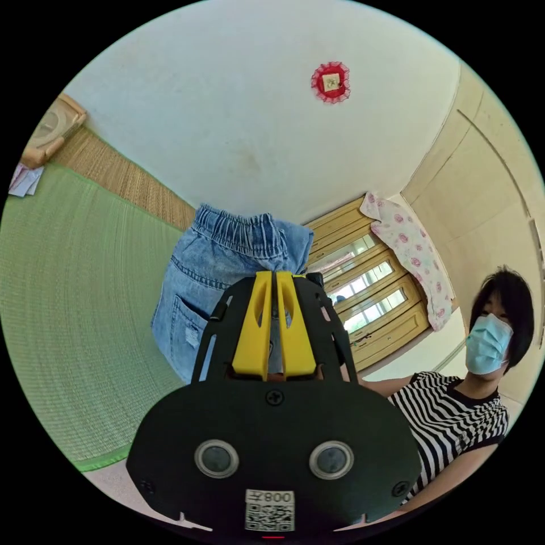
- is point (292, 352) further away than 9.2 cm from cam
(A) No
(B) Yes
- A
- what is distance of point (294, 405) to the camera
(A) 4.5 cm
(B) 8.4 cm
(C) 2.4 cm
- A
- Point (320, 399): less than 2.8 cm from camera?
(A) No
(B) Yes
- A
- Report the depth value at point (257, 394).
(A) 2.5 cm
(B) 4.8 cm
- B
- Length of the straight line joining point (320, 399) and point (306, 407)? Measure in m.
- 0.006 m
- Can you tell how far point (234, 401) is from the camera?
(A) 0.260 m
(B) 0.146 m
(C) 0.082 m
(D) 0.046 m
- D
